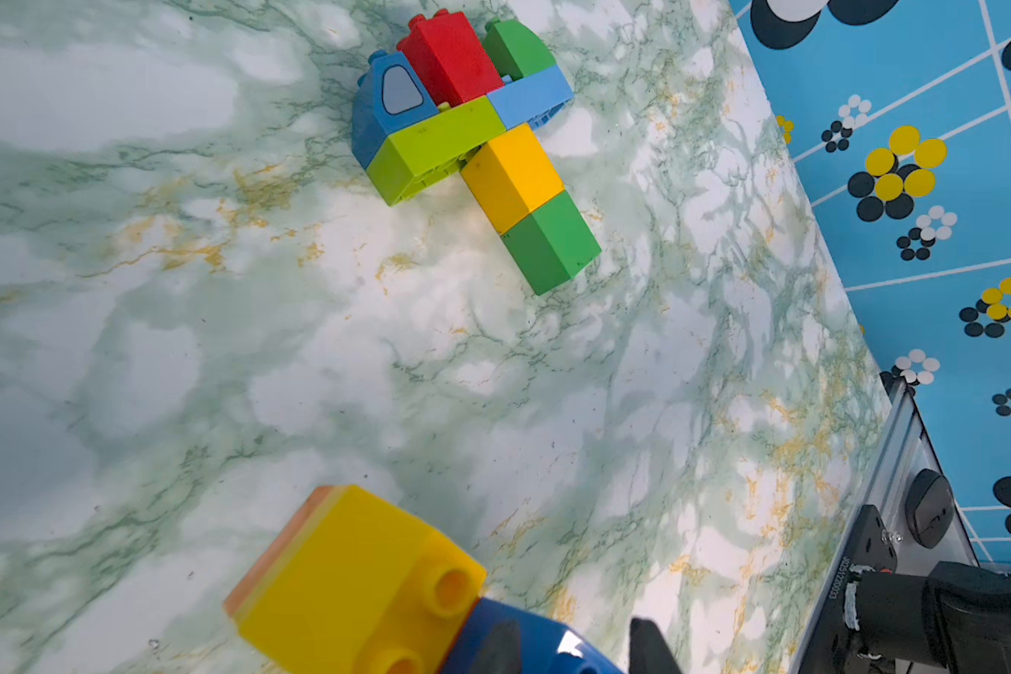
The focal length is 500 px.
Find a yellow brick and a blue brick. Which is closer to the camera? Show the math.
Yellow brick: at (514, 180), depth ~ 25.4 cm
Blue brick: at (385, 90), depth ~ 21.8 cm
Depths: 21.8 < 25.4
Closer to the camera: blue brick
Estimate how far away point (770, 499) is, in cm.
40.4
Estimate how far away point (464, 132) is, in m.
0.240
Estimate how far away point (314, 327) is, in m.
0.212
